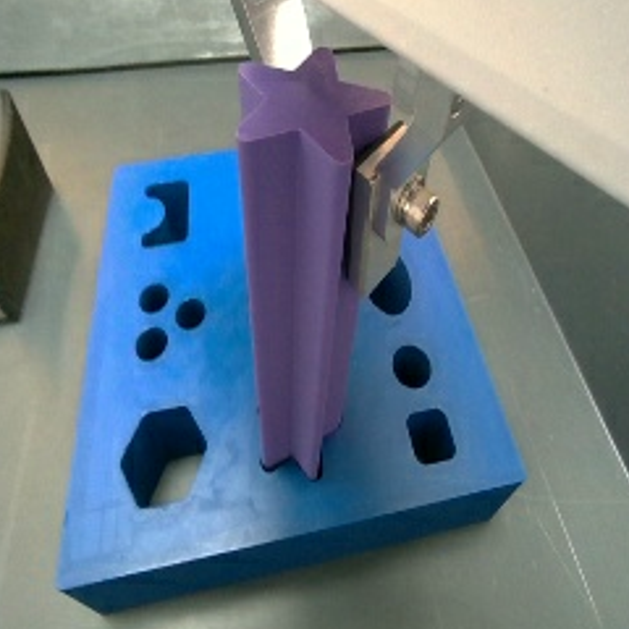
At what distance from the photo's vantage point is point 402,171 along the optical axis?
11.0 cm

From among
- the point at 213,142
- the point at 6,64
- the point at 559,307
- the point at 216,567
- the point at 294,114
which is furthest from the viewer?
the point at 6,64

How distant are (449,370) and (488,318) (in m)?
0.097

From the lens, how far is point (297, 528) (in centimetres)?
19.3

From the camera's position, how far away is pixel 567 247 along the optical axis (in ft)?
1.011

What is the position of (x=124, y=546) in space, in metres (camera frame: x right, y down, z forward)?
(-0.088, 0.081, 0.189)

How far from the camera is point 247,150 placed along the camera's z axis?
0.106 m

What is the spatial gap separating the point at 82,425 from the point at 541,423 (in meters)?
0.283

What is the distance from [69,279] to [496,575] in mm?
343

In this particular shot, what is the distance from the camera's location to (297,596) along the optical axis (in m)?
0.226

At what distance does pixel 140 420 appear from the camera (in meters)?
0.218

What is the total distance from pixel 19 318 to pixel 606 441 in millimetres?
425

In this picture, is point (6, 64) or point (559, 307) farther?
point (6, 64)

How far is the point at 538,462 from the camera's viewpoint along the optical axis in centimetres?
26.2

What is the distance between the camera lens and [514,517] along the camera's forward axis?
0.807ft

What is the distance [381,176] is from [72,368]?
267 millimetres

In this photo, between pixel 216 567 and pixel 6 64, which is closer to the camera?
pixel 216 567

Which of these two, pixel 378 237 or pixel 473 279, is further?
pixel 473 279

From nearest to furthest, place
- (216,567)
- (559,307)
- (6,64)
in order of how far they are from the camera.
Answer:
(216,567)
(559,307)
(6,64)

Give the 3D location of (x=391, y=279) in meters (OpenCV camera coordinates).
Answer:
(0.056, -0.019, 0.296)

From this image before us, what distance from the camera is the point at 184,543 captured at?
19.0cm

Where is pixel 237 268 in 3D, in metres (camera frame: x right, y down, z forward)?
(-0.051, -0.023, 0.269)

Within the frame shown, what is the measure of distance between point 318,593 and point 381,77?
411mm
